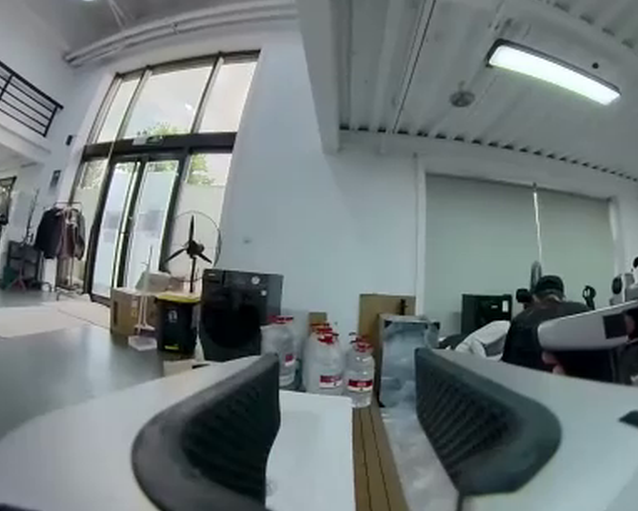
<question>Looking at this photo, what's the depth of the point at (131, 67)?
1) 11.5 feet
2) 64.1 feet
3) 20.4 feet
4) 36.2 feet</question>
<answer>1)</answer>
<question>How much farther into the scene does the point at (366, 131) lie than the point at (475, 17)?
1) 5.3 feet
2) 3.4 feet</question>
<answer>1)</answer>
<question>hey which is further back, the point at (501, 304) or the point at (177, 167)
1) the point at (177, 167)
2) the point at (501, 304)</question>
<answer>1)</answer>
<question>Along the viewing direction, how far away is the point at (501, 212)?
1) 8.7 feet
2) 18.4 feet</question>
<answer>1)</answer>
<question>Camera distance of the point at (393, 126)?
1) 4.9 feet
2) 8.0 feet
3) 3.0 feet</question>
<answer>2)</answer>
